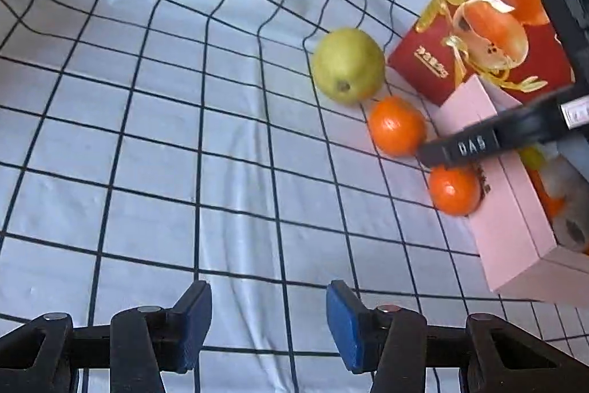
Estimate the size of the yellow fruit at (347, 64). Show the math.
True size: about 5.7 cm
Opposite edges: (317, 45), (379, 86)
Apparent size = sqrt((379 - 317)^2 + (86 - 45)^2) = 74 px
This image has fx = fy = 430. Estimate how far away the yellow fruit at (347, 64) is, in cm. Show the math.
Distance from the camera = focal length * true size / apparent size = 430 * 5.7 / 74 = 33.1 cm
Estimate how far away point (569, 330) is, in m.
0.303
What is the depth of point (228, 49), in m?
0.327
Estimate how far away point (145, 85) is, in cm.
26.4
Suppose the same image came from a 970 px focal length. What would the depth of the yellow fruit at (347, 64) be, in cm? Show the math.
Distance from the camera = focal length * true size / apparent size = 970 * 5.7 / 74 = 74.7 cm
